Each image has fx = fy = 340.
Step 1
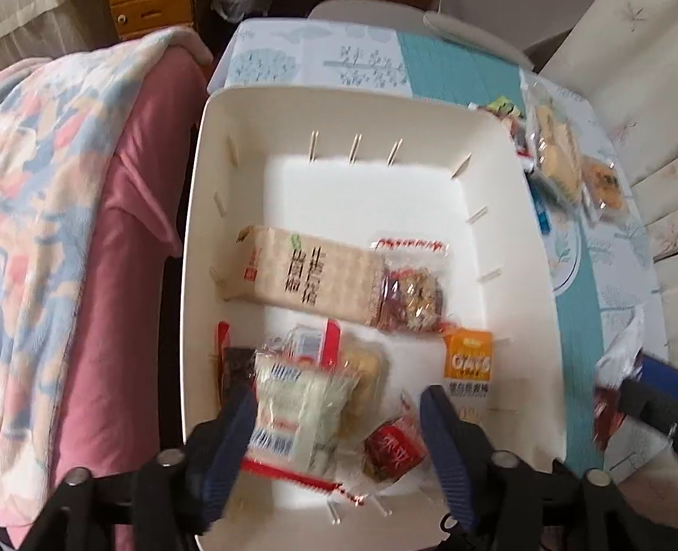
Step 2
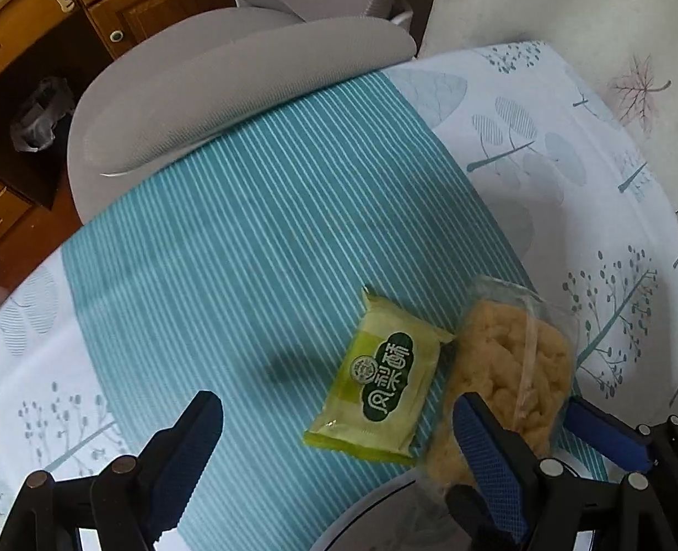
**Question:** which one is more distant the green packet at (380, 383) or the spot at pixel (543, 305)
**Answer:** the spot at pixel (543, 305)

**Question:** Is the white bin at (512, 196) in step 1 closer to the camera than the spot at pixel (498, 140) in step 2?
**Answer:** no

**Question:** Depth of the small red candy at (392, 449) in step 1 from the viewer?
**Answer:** roughly 0.207 meters

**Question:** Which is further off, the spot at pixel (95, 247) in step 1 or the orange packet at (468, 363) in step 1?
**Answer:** the spot at pixel (95, 247) in step 1

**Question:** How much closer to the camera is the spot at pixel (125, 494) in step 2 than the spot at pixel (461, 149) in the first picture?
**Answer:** 0.241 meters

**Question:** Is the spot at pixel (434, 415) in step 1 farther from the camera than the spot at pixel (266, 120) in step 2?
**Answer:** no

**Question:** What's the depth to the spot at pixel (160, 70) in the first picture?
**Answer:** roughly 0.471 meters

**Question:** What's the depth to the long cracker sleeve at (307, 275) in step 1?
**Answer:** roughly 0.255 meters

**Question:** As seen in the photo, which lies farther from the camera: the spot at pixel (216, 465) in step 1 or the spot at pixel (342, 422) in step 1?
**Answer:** the spot at pixel (342, 422) in step 1

